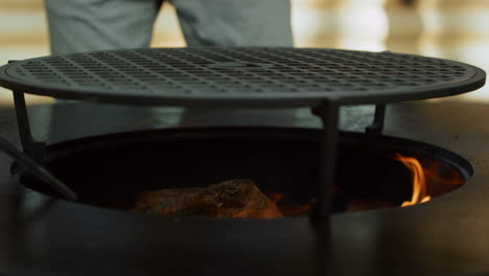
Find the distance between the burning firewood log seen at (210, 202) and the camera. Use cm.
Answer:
120.5
